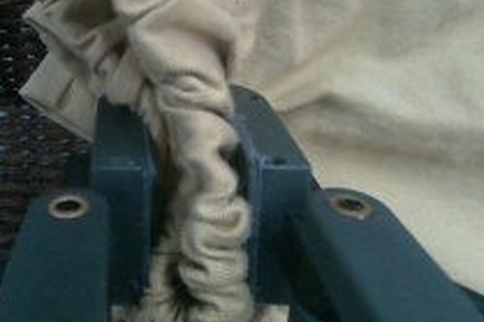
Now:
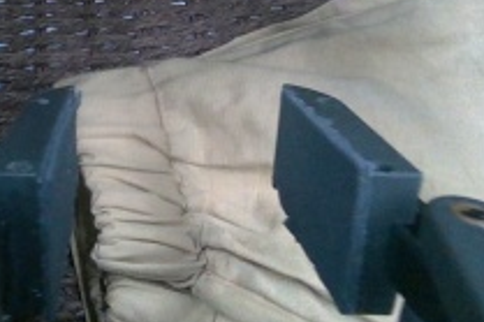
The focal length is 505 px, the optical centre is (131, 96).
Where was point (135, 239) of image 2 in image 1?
hidden
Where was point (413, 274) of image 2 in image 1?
on the gripper
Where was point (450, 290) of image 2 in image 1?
on the gripper
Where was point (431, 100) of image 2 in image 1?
hidden
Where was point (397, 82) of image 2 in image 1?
hidden
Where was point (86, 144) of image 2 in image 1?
hidden
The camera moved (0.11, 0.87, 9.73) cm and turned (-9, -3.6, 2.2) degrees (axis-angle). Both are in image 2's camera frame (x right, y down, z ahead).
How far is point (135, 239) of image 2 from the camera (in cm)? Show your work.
Same point in image 1: hidden, so can't triangulate
Estimated depth ~ 15.2 cm
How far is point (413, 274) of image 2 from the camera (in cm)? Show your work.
Same point in image 1: it moves with the camera, so can't triangulate
Estimated depth ~ 6.6 cm
